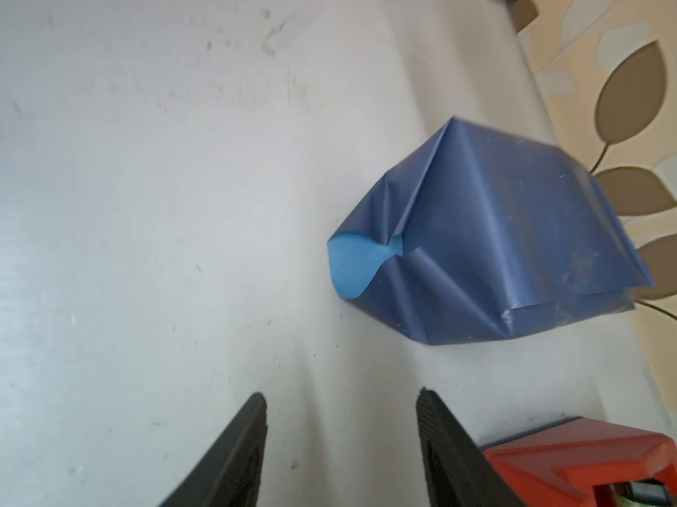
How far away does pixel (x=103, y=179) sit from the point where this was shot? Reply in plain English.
Estimated at 15.4 centimeters.

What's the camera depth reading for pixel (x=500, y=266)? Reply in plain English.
I'd estimate 13.9 centimeters.

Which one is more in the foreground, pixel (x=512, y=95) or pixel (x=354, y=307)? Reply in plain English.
pixel (x=354, y=307)

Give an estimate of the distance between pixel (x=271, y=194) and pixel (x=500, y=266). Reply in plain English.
Just about 14.6 centimeters.

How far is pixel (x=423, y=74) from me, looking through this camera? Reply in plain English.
Somewhere near 33.2 centimeters.

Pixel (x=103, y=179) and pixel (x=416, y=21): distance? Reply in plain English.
Around 39.4 centimeters.

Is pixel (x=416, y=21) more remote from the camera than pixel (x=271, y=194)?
Yes.

